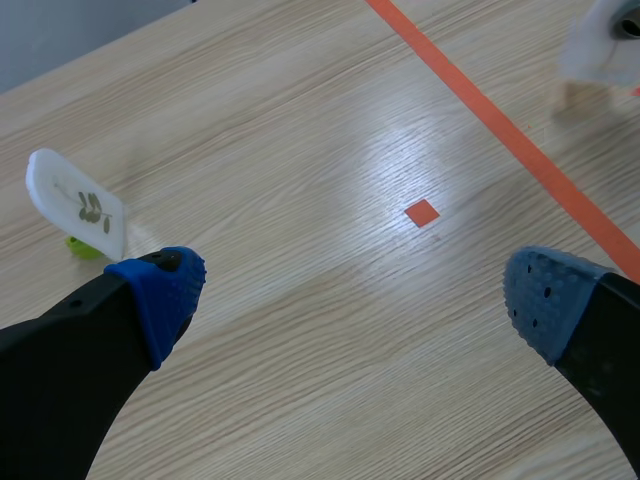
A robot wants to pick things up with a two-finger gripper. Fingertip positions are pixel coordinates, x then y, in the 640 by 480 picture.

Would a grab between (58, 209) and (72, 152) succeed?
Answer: No

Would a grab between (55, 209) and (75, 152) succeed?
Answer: No

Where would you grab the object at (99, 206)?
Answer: [[53, 244], [66, 152]]

